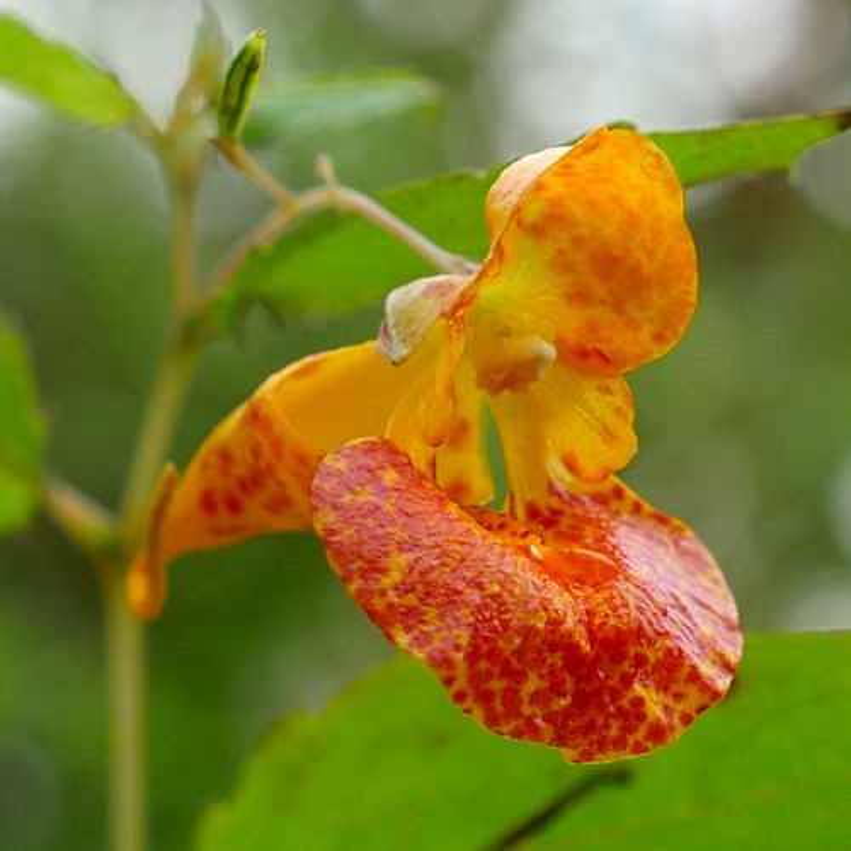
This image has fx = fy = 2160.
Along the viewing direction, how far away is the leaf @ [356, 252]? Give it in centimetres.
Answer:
The estimated depth of the leaf @ [356, 252] from the camera is 11.5 cm.
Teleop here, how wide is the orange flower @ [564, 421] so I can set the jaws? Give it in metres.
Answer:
The span of the orange flower @ [564, 421] from edge to edge is 0.023 m.
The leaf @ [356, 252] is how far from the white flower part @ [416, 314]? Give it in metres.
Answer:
Measured point to point, the white flower part @ [416, 314] and the leaf @ [356, 252] are 0.018 m apart.
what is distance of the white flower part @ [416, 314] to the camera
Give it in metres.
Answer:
The range from the camera to the white flower part @ [416, 314] is 0.098 m.
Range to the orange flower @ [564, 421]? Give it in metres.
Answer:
In camera coordinates, the orange flower @ [564, 421] has a depth of 0.108 m.
